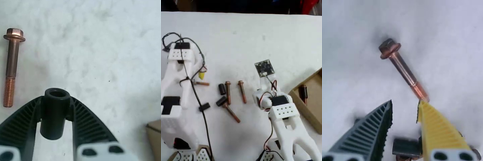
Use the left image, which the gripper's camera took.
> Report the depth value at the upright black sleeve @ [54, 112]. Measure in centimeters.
11.7
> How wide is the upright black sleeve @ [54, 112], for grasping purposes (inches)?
0.8
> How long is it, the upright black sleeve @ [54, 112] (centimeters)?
4.0
